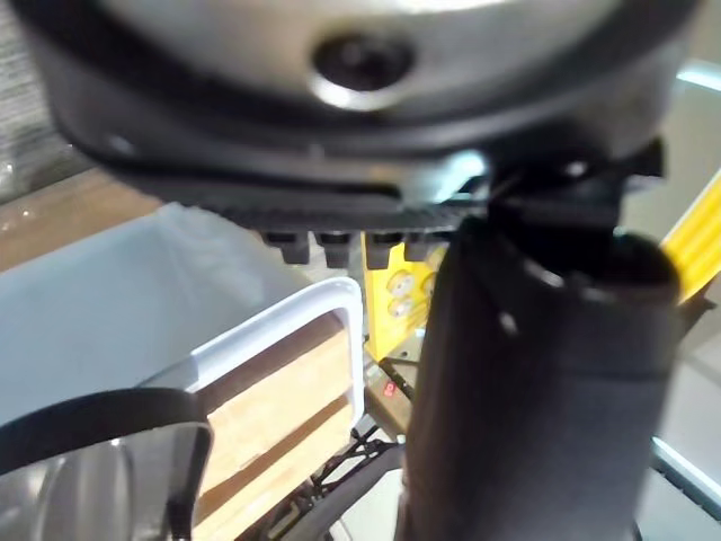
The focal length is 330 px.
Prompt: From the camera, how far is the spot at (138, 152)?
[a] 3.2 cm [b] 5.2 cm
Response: b

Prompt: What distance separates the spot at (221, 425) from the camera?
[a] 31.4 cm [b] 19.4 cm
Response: a

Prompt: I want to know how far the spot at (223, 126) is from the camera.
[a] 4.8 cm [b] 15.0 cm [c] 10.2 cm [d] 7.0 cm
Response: a

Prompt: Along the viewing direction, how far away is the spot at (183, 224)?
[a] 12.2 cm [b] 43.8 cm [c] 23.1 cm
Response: b

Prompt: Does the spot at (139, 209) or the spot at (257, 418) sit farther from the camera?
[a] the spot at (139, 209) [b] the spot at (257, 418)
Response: a

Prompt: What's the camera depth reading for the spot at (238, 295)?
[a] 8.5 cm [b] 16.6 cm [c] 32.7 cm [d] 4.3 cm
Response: c

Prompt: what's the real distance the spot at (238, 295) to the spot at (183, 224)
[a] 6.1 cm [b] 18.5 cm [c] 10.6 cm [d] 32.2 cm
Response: b

